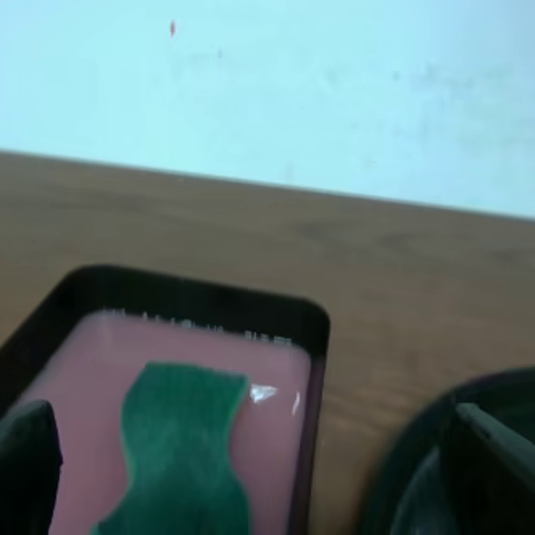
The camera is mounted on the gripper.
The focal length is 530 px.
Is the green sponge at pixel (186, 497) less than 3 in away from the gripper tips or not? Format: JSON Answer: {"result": false}
